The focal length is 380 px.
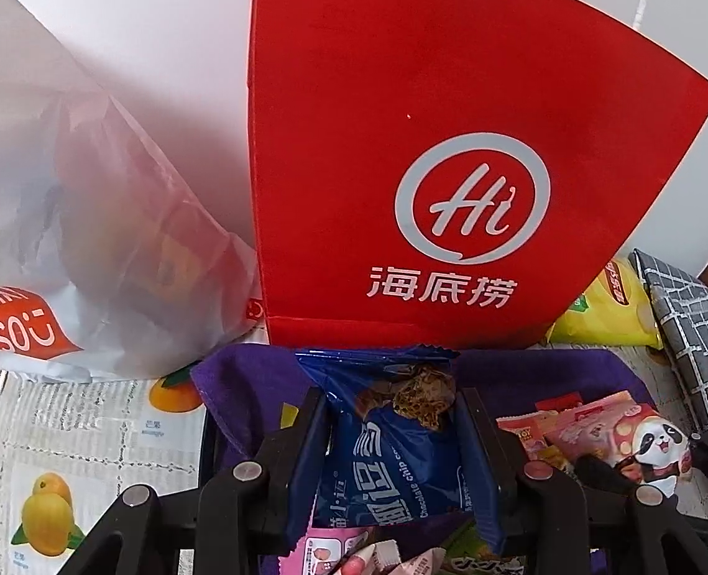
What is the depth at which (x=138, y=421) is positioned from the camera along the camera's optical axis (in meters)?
0.233

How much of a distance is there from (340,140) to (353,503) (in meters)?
0.139

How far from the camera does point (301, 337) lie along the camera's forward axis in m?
0.265

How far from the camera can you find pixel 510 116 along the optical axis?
146 mm

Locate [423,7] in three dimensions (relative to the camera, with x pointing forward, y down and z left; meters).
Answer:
(0.111, -0.103, -0.023)

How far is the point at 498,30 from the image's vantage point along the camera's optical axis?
0.379 ft

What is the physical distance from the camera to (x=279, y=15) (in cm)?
11.2

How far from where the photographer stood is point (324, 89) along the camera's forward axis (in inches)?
5.45

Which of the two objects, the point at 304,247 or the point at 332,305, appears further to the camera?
the point at 332,305

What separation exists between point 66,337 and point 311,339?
166 millimetres

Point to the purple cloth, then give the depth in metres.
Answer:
(554,373), 0.278 metres

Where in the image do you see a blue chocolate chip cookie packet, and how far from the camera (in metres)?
(392, 460), 0.101 metres

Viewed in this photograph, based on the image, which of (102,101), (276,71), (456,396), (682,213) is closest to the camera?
(456,396)

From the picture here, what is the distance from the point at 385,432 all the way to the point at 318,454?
0.021 metres

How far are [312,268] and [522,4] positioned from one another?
172mm

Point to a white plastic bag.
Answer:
(25, 193)

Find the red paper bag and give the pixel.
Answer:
(448, 150)

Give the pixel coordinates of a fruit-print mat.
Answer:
[63, 460]

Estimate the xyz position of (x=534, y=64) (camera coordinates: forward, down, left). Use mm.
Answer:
(125, -93, -72)

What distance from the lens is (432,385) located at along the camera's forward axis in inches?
4.52

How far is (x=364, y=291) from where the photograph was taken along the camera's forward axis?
0.234 meters

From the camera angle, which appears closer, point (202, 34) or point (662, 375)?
point (202, 34)
